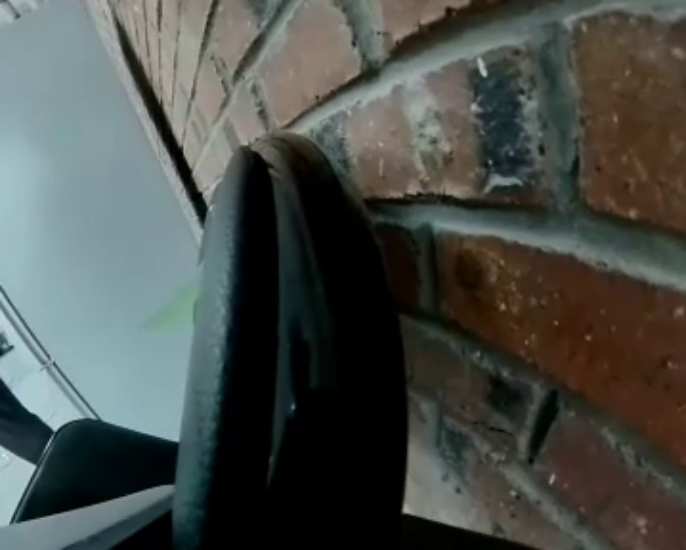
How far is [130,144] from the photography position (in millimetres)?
514

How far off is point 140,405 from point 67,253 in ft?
1.512

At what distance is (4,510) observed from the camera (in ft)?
1.510

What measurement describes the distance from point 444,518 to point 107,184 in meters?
0.787

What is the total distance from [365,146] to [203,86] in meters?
0.264

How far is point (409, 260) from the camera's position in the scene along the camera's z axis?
15.3 cm

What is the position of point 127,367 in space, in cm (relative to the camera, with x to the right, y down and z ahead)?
(-54.0, 22.3, 56.5)

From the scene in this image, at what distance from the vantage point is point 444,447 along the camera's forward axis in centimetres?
18.1

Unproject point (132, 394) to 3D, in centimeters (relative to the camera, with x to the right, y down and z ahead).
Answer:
(-54.8, 30.8, 58.1)

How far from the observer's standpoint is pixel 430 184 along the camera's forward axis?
121 mm

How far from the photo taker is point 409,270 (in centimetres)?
15.6

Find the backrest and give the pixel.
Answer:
[276, 344]

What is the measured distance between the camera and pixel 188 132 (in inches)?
18.56

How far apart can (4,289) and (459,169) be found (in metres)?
0.830

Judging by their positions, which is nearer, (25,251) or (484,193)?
(484,193)

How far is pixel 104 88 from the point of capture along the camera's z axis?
1.507 ft

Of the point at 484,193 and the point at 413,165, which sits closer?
the point at 484,193

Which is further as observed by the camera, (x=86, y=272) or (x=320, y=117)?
(x=86, y=272)
